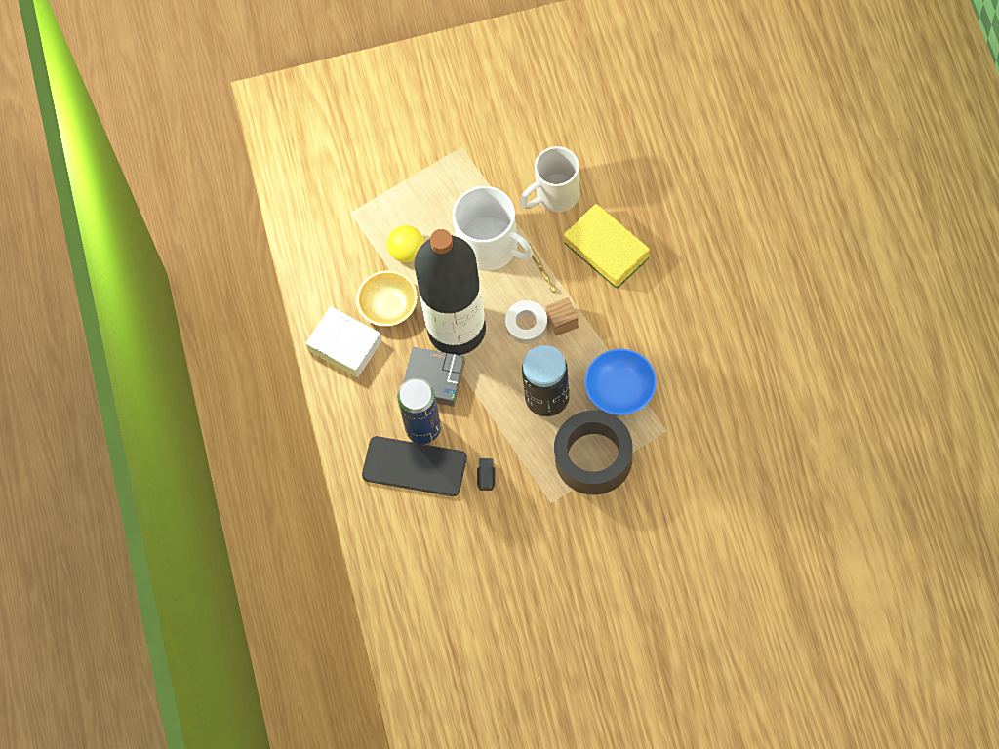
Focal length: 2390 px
The real-world distance between pixel x=383, y=282 and the plug at x=486, y=474 is approximately 0.35 m.
Of the sponge at x=606, y=246 and pixel x=316, y=492, the one farther from the camera is pixel x=316, y=492.
The actual distance between the sponge at x=606, y=246 and the mug at x=554, y=180 is close to 0.15 m.
The z-distance from the camera to the mug at x=554, y=180 is 3.66 m.
The distance from the camera to the plug at x=486, y=474 is 3.47 m.
Taking depth into account, pixel x=316, y=492 and pixel x=397, y=253 are 0.71 m apart.
